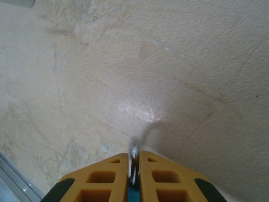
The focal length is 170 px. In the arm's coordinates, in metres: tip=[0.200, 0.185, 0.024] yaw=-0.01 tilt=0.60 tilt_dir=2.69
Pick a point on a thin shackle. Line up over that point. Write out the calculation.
Thin shackle: pixel (134, 149)
Going straight down, the gripper lands at: (148, 147)
Error right in the picture ≈ -0.010 m
Error up in the picture ≈ -0.004 m
Picture right, in the arm's axes = (cos(yaw), sin(yaw)) = (cos(-0.01), sin(-0.01)) = (1.000, -0.010)
Picture up, in the arm's axes = (-sin(yaw), cos(yaw)) = (0.010, 1.000)
Move = error right × picture right + error up × picture up = -0.010 × (1.000, -0.010) + (-0.004) × (0.010, 1.000) = (-0.010, -0.004) m
Goal = tip + move = (0.200, 0.185) + (-0.010, -0.004) = (0.190, 0.181) m
Distance to move = √((-0.010)² + (-0.004)²) = 0.011 m
Lined up before the move (within 0.02 m)? 0.011 < 0.02, so yes
